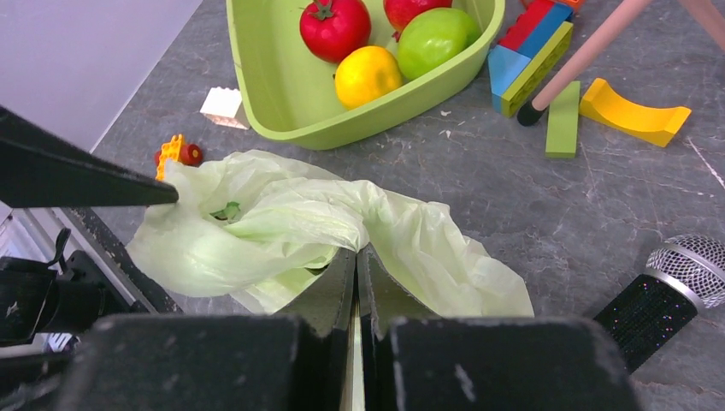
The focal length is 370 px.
Report the depth value at the spot at (588, 164). Reply in plain English. About 32.9 cm from the camera.
Which of the spot at (143, 197) and the spot at (173, 139) is at the front, depth-wise? Reply in plain English. It's the spot at (143, 197).
Which of the spot at (284, 276) and the spot at (545, 349) is at the greater distance from the camera? Reply in plain English. The spot at (284, 276) is further away.
